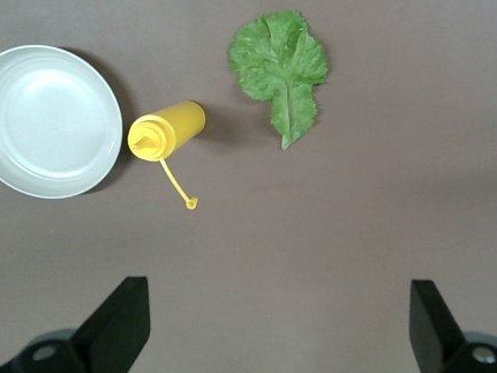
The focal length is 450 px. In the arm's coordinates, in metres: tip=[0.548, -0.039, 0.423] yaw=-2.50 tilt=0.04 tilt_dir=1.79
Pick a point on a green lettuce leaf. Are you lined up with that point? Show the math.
Green lettuce leaf: pixel (278, 61)
Going straight down, the gripper lands at: (307, 123)
Offset right in the image ≈ -0.035 m
Offset up in the image ≈ 0.079 m
Image right, in the arm's axes = (cos(yaw), sin(yaw)) = (cos(-2.50), sin(-2.50)) = (-0.801, -0.598)
Image up, in the arm's axes = (-sin(yaw), cos(yaw)) = (0.598, -0.801)
Move = offset right * image right + offset up * image up = -0.035 * (-0.801, -0.598) + 0.079 * (0.598, -0.801) = (0.075, -0.042) m
Goal = tip + move = (0.548, -0.039) + (0.075, -0.042) = (0.623, -0.081) m
Distance to move = sqrt(0.075^2 + (-0.042)^2) = 0.086 m
Lined up (within 0.02 m)? 0.086 >= 0.02, so no
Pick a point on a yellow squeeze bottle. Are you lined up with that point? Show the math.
Yellow squeeze bottle: pixel (160, 132)
Going straight down, the gripper lands at: (307, 123)
Offset right in the image ≈ -0.145 m
Offset up in the image ≈ 0.011 m (measured parallel to the ground, though from here the point appears below the landing spot)
Image right, in the arm's axes = (cos(yaw), sin(yaw)) = (cos(-2.50), sin(-2.50)) = (-0.801, -0.598)
Image up, in the arm's axes = (-sin(yaw), cos(yaw)) = (0.598, -0.801)
Move = offset right * image right + offset up * image up = -0.145 * (-0.801, -0.598) + 0.011 * (0.598, -0.801) = (0.123, 0.078) m
Goal = tip + move = (0.548, -0.039) + (0.123, 0.078) = (0.671, 0.039) m
Distance to move = sqrt(0.123^2 + 0.078^2) = 0.146 m
Lined up (within 0.02 m)? 0.146 >= 0.02, so no
